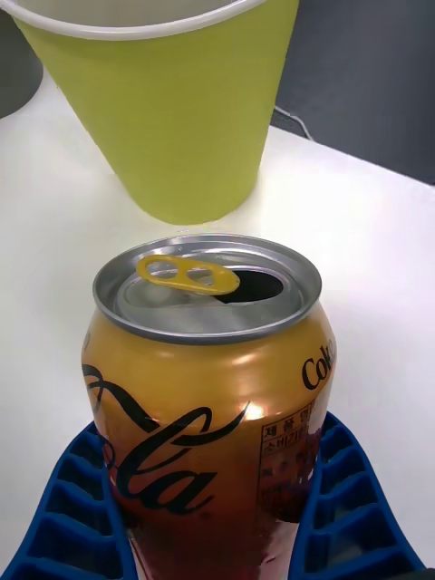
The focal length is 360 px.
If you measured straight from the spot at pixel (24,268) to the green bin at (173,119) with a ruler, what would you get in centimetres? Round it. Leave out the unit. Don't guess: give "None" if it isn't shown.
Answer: 25
